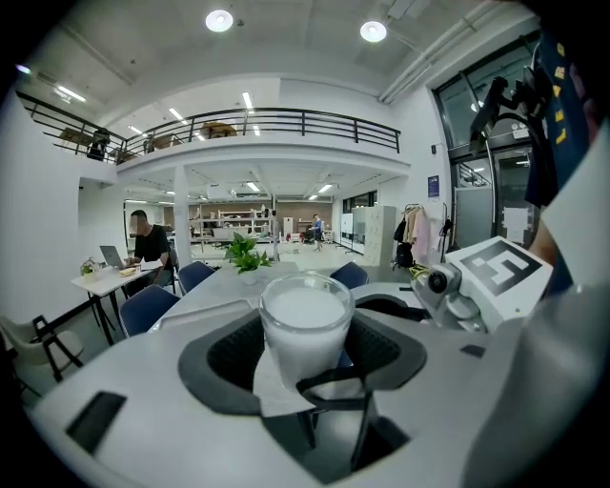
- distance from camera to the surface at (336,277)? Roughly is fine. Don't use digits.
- one hundred eight centimetres
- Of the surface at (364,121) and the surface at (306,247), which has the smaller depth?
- the surface at (364,121)
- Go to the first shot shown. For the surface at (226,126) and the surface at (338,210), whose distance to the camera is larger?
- the surface at (338,210)
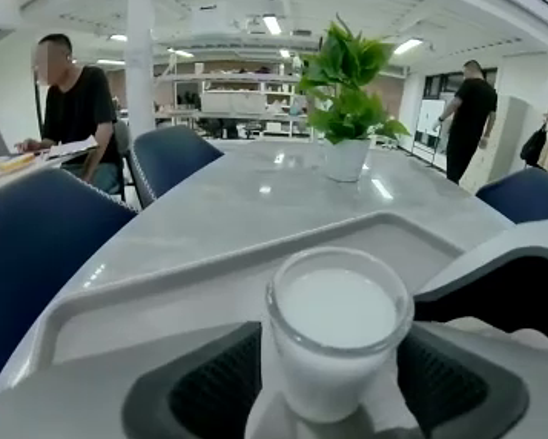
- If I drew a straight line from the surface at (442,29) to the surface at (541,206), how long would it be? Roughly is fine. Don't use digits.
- four hundred thirty-five centimetres
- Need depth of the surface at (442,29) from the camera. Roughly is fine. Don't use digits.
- two hundred fifty-five centimetres
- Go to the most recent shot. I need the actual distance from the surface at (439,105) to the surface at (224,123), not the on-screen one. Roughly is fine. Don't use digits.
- four hundred fifty-nine centimetres
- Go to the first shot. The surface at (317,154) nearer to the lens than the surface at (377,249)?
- yes
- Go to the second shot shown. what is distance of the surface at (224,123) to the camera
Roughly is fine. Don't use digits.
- three hundred ninety-six centimetres
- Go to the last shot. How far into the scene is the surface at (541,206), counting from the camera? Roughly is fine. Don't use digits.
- forty-one centimetres
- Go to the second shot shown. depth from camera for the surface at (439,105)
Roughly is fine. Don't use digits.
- three hundred ninety-six centimetres
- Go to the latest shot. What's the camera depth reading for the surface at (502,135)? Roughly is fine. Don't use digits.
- two hundred twenty-nine centimetres
